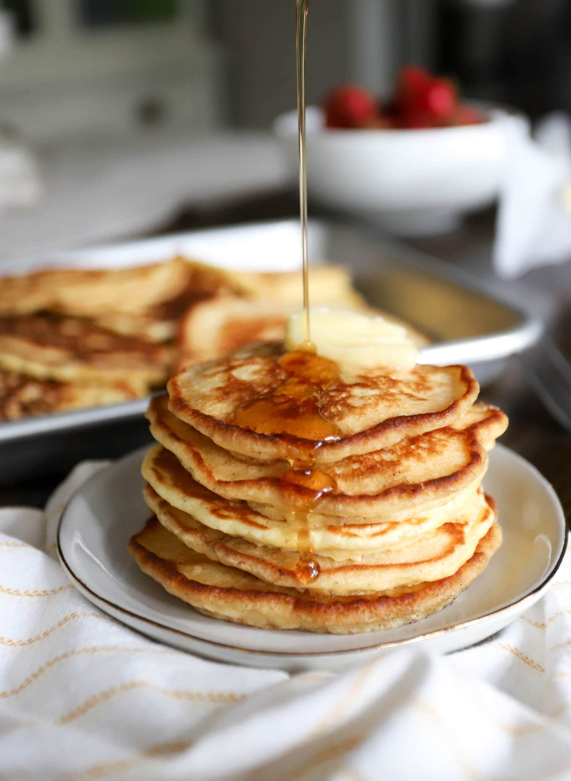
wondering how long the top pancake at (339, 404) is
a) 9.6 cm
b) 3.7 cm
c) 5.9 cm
a) 9.6 cm
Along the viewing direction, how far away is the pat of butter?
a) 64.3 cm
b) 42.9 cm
b) 42.9 cm
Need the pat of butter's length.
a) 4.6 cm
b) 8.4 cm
a) 4.6 cm
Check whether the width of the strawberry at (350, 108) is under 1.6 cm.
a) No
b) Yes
a) No
